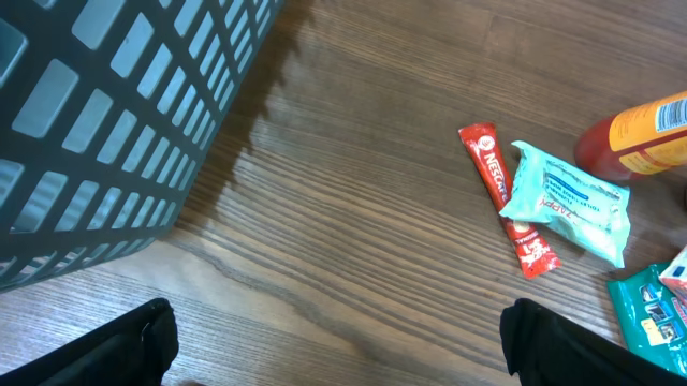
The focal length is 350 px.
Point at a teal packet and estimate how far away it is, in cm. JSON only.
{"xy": [561, 198], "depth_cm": 30.3}
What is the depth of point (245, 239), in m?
0.316
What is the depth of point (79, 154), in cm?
15.3
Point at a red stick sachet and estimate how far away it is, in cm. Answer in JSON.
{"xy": [538, 257], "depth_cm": 31.7}
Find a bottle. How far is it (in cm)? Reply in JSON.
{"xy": [633, 145], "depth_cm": 28.4}
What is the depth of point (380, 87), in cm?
34.6
